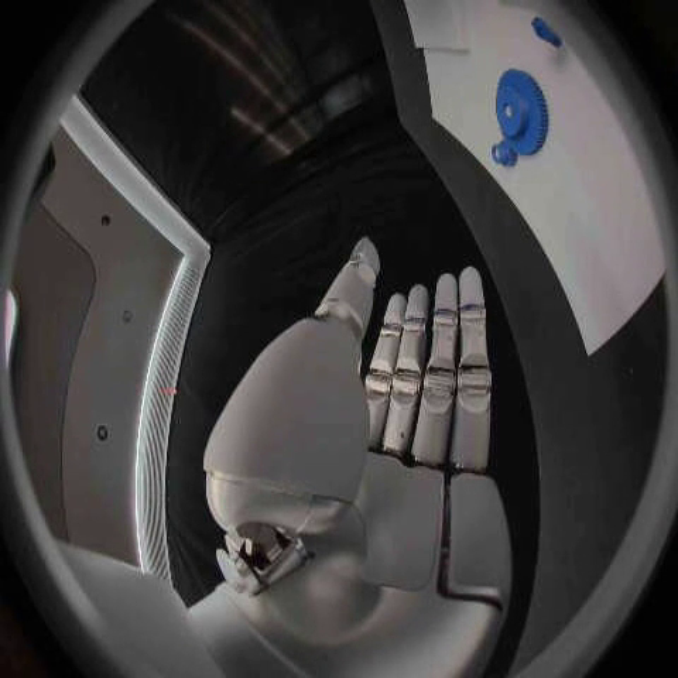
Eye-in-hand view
From where this photo was taken, how far away is point (471, 160)? Tell me briefly.
Answer: Estimated at 18.5 cm.
What distance separates point (315, 198) from the camera? Tell me briefly.
Answer: It's 103.5 cm away.
How far is point (204, 325) from where the picture was taken? Tell me briefly.
Answer: Somewhere near 121.2 cm.
How far apart are point (328, 156) and point (209, 307) in real space, point to point? Tell me briefly.
Answer: roughly 122.7 cm
Find which of point (328, 156) and point (291, 312) lies farther from the camera. Tell me briefly.
Answer: It's point (328, 156).
Say whether point (376, 149) is located less than 63 cm from the camera that shot this.
Answer: nope
